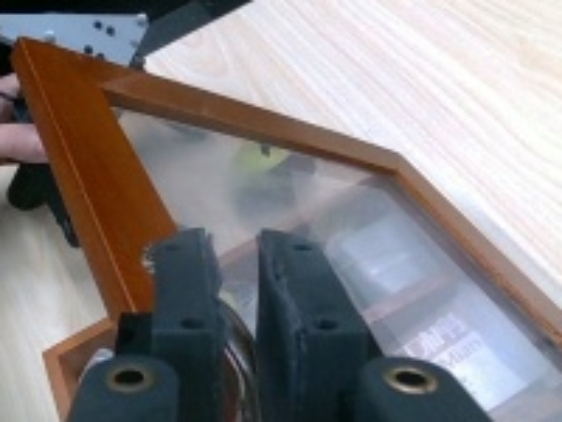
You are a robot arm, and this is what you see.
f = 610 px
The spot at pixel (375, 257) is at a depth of 0.291 m.
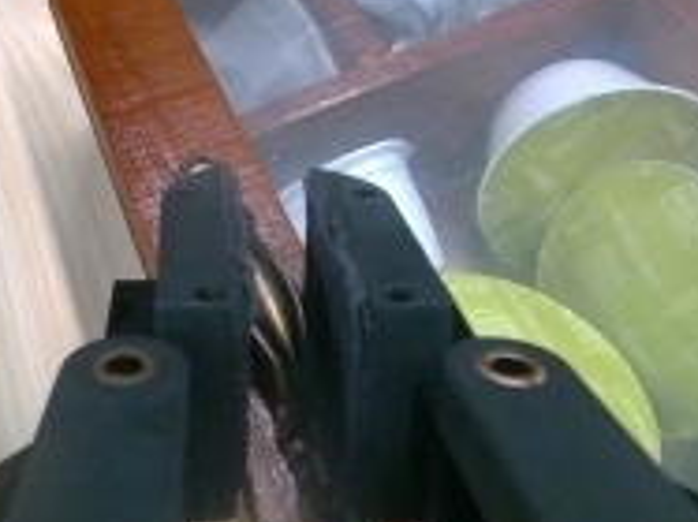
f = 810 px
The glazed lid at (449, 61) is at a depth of 0.184 m.
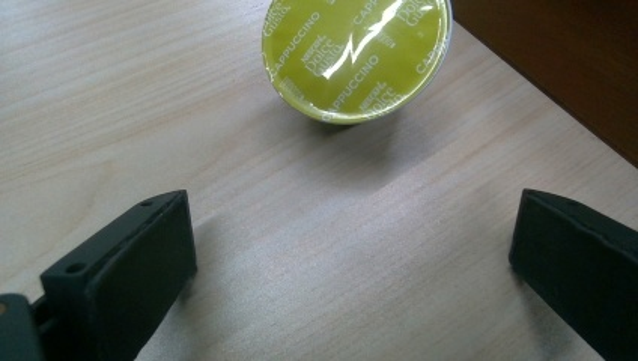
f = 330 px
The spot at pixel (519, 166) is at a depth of 0.116 m.
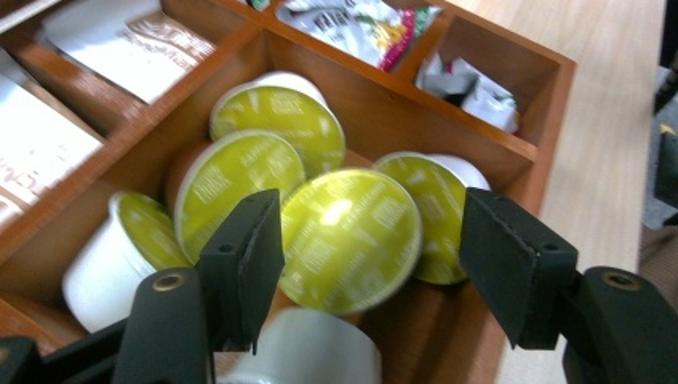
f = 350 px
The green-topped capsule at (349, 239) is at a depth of 0.116 m.
